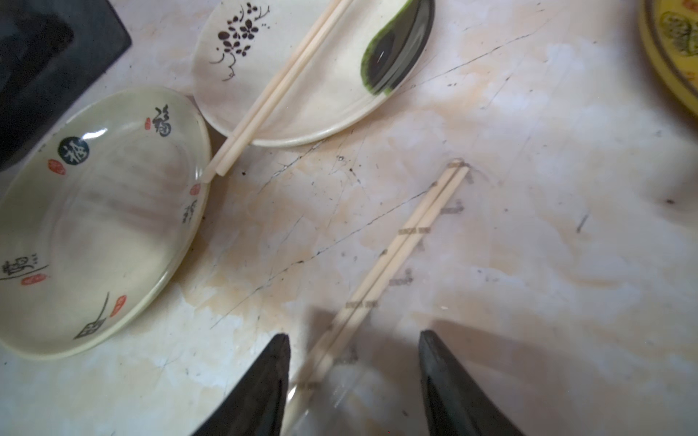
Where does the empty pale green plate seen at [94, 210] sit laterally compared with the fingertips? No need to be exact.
left 7 in
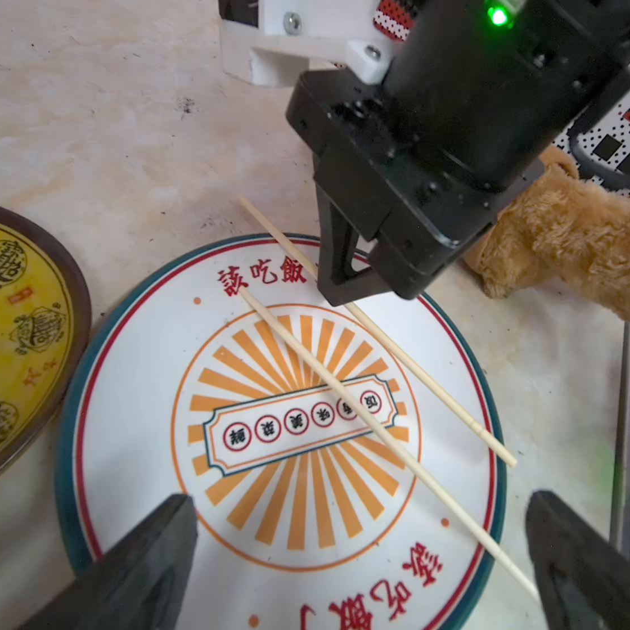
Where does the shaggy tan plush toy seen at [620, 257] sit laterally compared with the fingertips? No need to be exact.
right 6 in
